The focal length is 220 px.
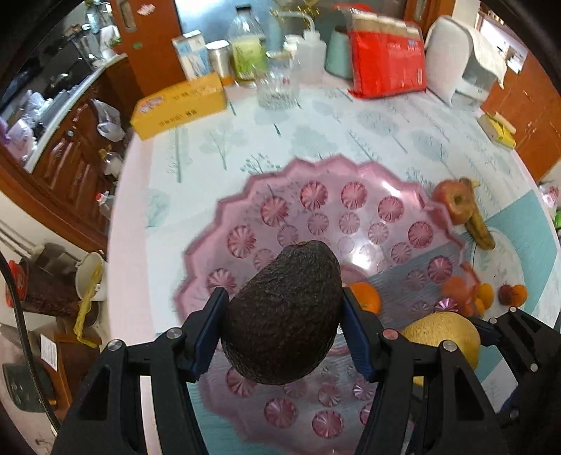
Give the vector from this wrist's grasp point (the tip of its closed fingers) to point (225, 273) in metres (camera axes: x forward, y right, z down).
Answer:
(0.052, -0.047, -0.004)

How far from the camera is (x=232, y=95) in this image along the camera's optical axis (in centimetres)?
37.1

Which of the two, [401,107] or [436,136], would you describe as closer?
[436,136]

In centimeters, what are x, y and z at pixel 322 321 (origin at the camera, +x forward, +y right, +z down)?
(9.3, 2.0, 3.9)

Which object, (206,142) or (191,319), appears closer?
(191,319)

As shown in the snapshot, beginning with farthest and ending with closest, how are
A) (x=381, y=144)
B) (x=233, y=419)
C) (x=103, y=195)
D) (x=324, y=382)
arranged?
(x=103, y=195), (x=381, y=144), (x=324, y=382), (x=233, y=419)

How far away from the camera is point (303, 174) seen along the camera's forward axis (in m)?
0.202

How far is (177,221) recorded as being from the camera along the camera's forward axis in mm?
253

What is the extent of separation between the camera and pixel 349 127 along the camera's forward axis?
320 millimetres

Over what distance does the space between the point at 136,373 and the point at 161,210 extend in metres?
0.244

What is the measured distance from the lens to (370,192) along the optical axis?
207 millimetres

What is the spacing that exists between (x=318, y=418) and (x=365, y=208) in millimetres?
209

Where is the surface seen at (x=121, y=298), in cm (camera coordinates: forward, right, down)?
(21.3, -20.2, 7.8)

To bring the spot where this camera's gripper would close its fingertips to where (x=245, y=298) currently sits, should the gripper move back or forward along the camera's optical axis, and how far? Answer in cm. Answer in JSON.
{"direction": "back", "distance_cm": 3.1}

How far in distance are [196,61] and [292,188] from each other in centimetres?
40.7

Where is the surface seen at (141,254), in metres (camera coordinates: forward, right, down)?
(0.236, -0.178, 0.022)

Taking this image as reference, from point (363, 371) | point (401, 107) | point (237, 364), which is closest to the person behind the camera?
point (363, 371)

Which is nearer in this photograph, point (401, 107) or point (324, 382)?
point (324, 382)

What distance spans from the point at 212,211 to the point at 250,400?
211 millimetres

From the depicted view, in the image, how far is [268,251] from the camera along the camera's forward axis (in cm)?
20.9

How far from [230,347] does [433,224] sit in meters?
0.215

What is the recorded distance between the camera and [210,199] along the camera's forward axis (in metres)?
0.264

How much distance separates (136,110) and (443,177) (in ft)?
1.933

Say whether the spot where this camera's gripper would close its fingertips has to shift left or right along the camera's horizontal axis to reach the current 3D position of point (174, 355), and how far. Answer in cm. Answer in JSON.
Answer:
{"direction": "left", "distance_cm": 3.8}

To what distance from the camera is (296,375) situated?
0.296 ft

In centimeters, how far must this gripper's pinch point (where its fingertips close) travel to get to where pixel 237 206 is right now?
9.3

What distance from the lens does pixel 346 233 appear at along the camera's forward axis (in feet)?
0.733
